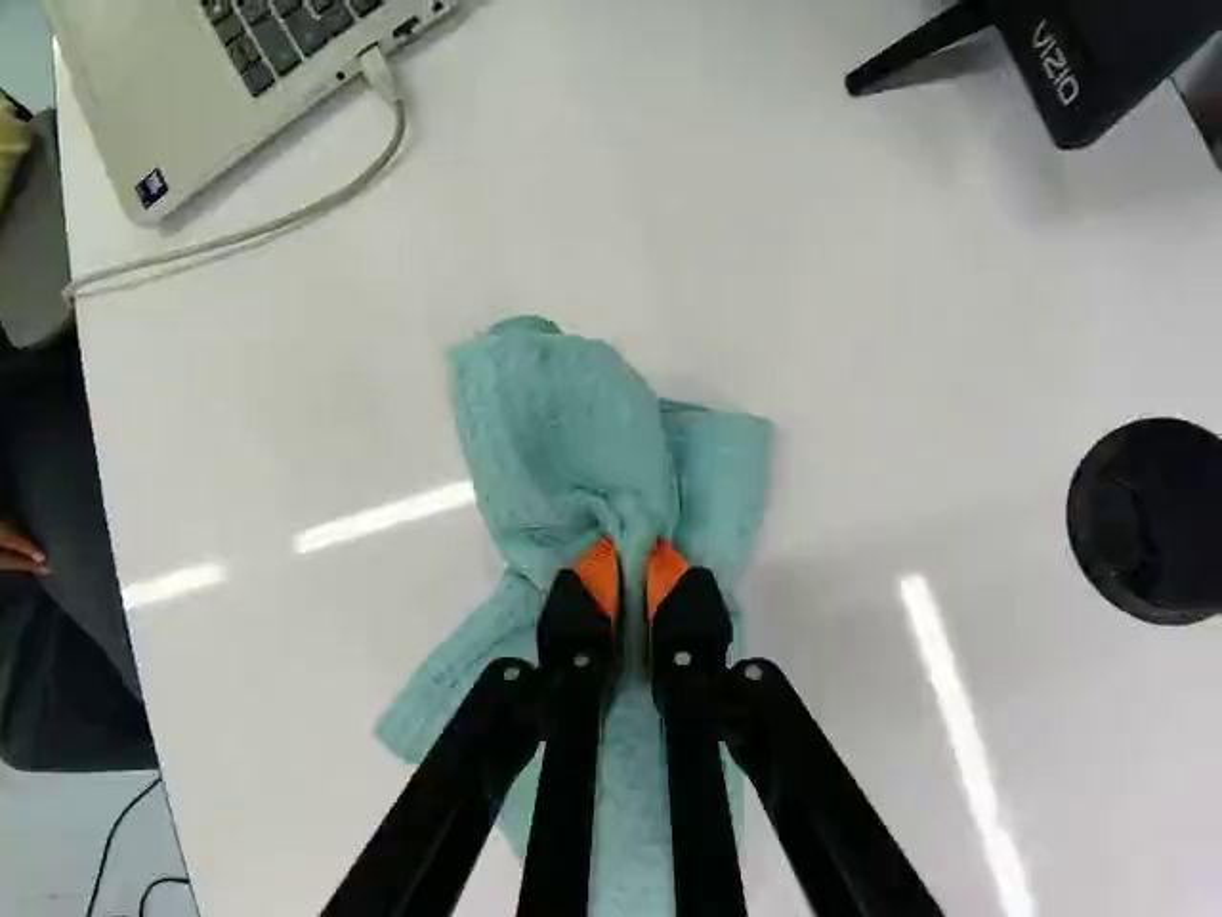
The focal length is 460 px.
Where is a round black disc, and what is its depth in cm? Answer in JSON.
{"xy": [1140, 520], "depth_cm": 19.4}
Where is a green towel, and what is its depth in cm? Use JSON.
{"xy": [547, 430], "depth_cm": 16.7}
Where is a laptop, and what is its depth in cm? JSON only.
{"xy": [220, 88], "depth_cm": 24.0}
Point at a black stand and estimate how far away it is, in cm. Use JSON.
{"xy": [928, 42], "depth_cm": 19.9}
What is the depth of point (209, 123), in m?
0.239
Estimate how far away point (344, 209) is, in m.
0.239
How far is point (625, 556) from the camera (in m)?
0.156
